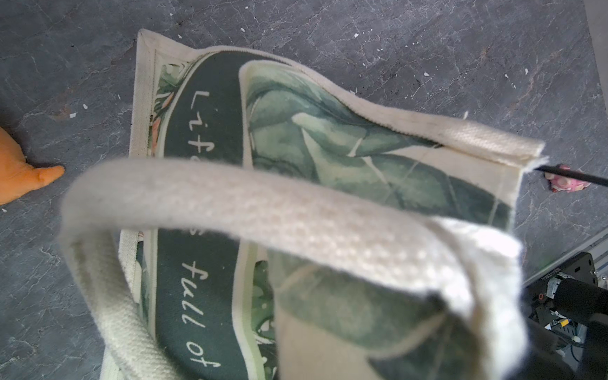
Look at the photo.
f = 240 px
point (528, 103) z distance from camera ... 38.8 cm
viewer distance to point (59, 83) ... 25.4 cm
camera-to-point (553, 265) distance ... 41.3 cm
farther-by point (519, 222) vs point (231, 35) ... 10.5 cm
point (506, 65) range from camera ... 37.6 cm
point (552, 235) depth estimate ... 41.0 cm
